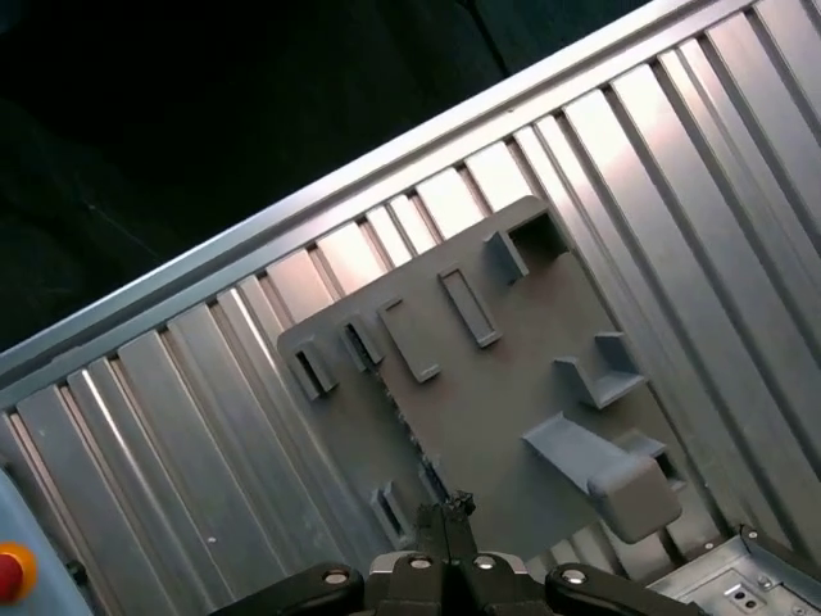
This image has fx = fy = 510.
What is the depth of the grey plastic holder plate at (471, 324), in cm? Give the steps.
Physical span ~ 21.6 cm
Opposite edges: (403, 266), (557, 540)
Span in the image = sqrt((557 - 403)**2 + (540 - 266)**2) = 314 px
Depth = focal length * physical span / span in the image = 510 * 21.6 / 314 = 35.1 cm
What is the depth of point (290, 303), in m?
0.354
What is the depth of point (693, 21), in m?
0.362
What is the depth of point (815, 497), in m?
0.354
